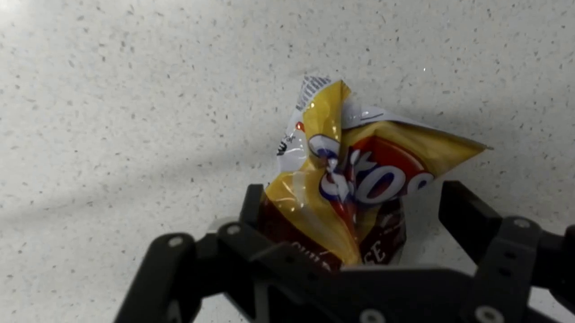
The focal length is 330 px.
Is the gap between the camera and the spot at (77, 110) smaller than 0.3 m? yes
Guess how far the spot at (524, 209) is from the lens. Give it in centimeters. about 23.2 cm
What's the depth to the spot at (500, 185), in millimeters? about 225 mm
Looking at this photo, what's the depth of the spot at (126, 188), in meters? about 0.204 m
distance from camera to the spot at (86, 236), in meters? about 0.211 m
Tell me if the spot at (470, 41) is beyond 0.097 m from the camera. yes
